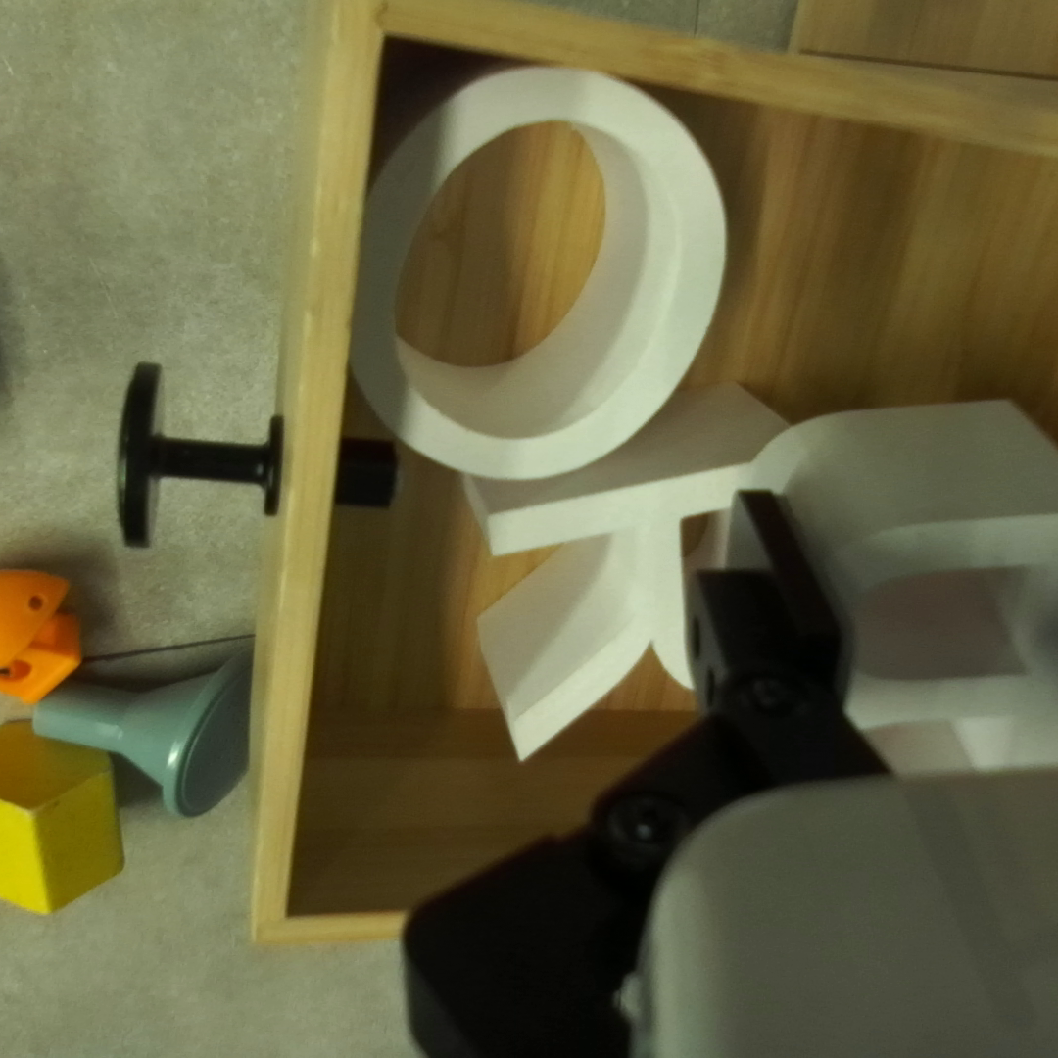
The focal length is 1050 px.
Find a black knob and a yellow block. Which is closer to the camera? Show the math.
Black knob: pixel (152, 456), depth ≈ 16.4 cm
Yellow block: pixel (34, 780), depth ≈ 29.4 cm
Comparison: 16.4 < 29.4
Answer: black knob
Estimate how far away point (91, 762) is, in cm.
30.2
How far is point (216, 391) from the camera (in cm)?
28.7
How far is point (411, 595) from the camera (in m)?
0.228
